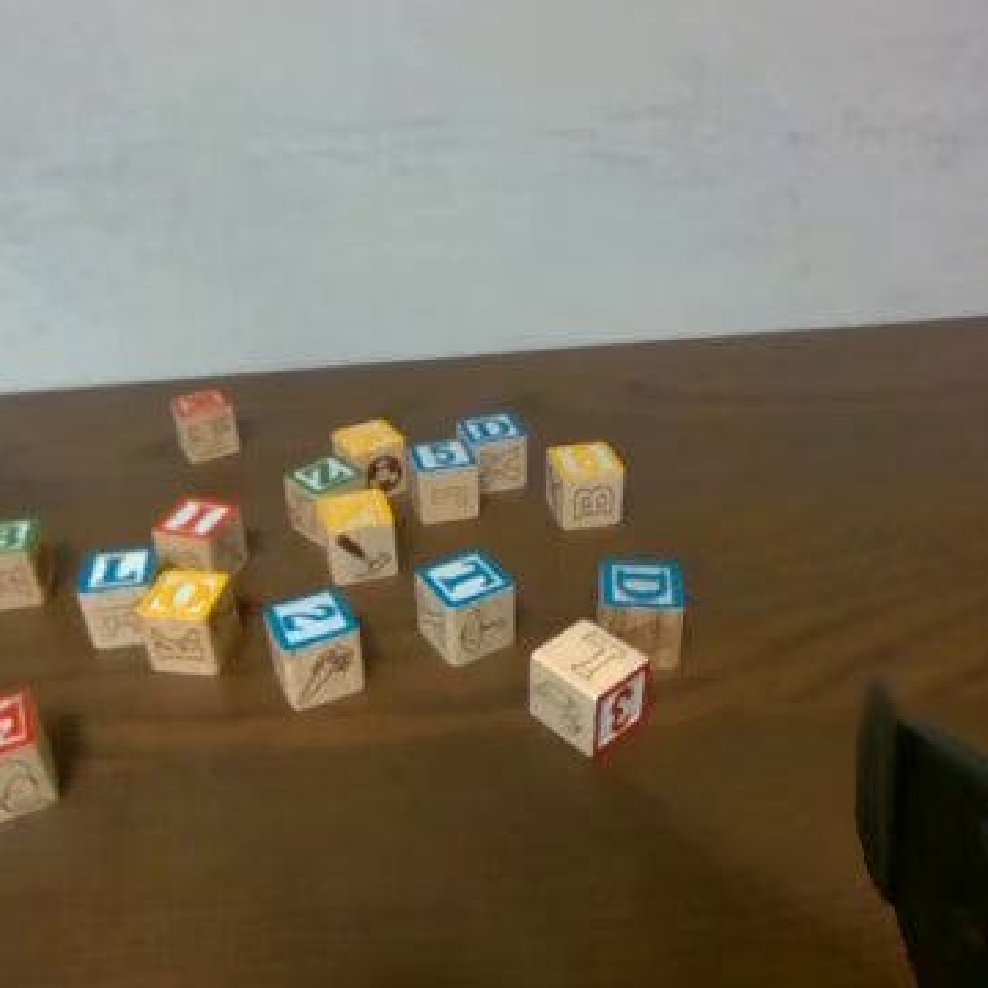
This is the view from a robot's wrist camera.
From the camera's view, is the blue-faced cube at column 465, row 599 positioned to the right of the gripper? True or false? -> True
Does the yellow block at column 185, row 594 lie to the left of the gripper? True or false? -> True
